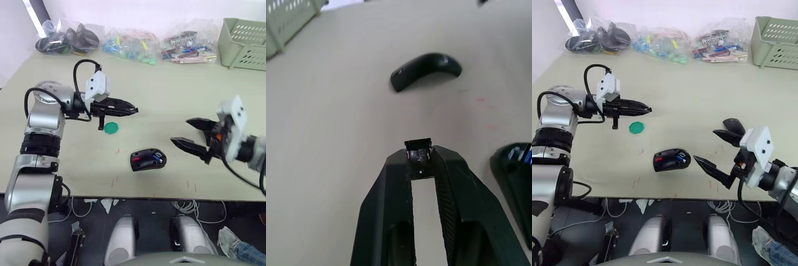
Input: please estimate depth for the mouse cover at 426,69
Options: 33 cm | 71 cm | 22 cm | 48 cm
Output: 33 cm
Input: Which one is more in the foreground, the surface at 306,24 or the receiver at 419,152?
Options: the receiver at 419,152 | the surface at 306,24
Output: the receiver at 419,152
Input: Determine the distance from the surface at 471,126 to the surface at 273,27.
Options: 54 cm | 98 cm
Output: 54 cm
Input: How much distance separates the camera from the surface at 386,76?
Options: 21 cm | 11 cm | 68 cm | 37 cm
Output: 37 cm
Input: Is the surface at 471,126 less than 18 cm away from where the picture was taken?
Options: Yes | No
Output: No
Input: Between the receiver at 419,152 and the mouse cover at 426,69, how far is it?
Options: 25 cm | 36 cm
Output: 25 cm
